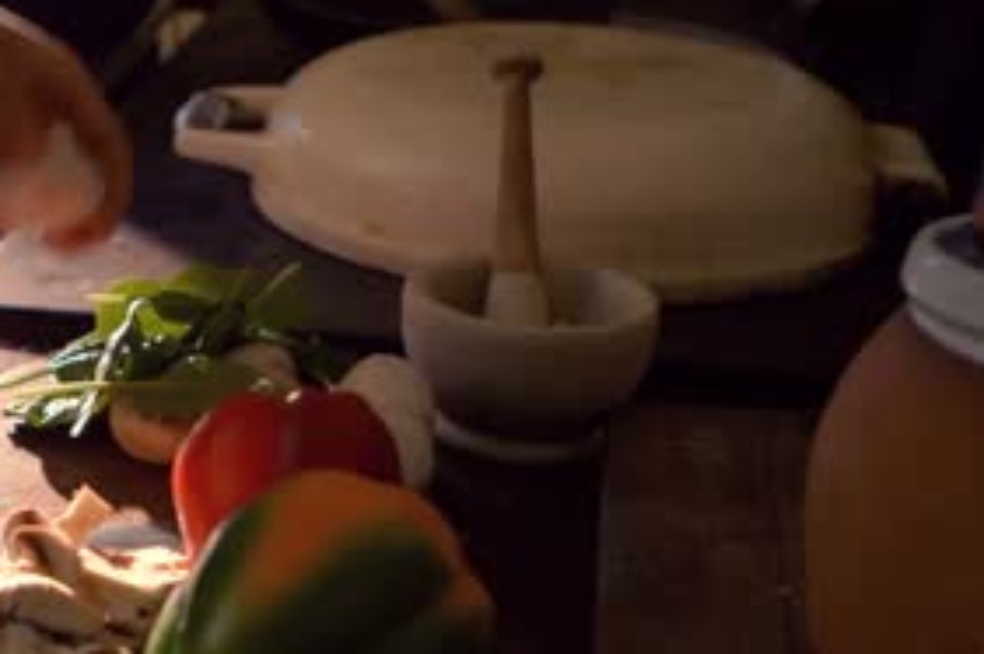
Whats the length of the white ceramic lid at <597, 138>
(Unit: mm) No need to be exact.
375 millimetres
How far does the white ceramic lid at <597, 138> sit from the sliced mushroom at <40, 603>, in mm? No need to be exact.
490 millimetres
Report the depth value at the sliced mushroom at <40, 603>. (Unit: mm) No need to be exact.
945 millimetres
